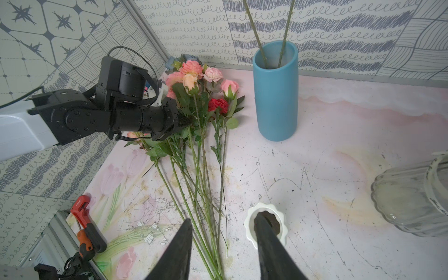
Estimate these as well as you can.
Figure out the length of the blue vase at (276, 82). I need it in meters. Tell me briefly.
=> Looks like 0.212 m.
